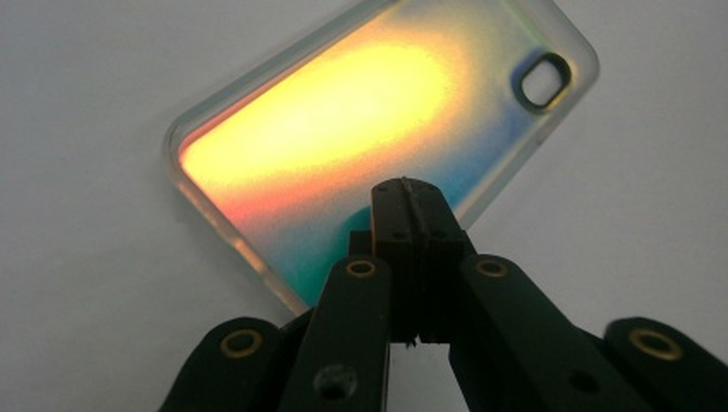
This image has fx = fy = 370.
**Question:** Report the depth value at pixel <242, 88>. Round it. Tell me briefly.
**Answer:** Somewhere near 11 cm.

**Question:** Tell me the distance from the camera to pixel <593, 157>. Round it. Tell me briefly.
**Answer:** Depth: 15 cm.

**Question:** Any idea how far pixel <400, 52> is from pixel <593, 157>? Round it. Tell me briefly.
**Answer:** 9 cm

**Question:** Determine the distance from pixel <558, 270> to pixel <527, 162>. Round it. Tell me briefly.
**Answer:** Close to 4 cm.

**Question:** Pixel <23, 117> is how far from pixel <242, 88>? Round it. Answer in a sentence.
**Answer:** It comes to 6 cm.

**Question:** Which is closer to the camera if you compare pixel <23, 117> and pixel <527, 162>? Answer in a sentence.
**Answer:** Pixel <23, 117> is closer.

